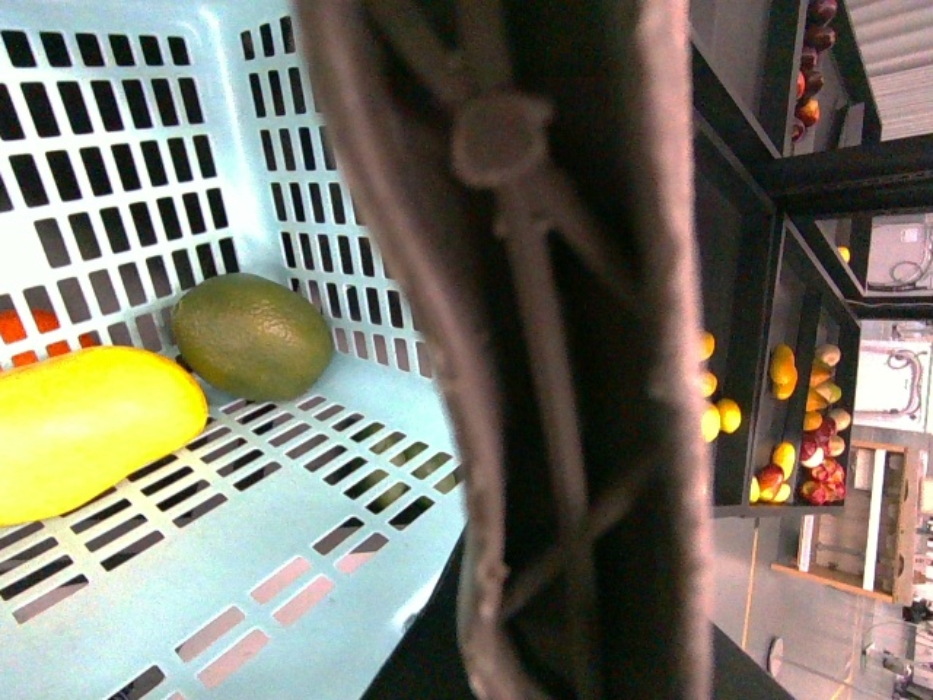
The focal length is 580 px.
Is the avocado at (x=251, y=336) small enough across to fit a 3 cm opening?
no

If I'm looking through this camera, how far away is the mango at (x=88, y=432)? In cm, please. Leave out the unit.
22.8

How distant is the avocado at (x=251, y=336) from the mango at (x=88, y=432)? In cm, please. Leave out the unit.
7.9

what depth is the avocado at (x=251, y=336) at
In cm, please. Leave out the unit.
27.8

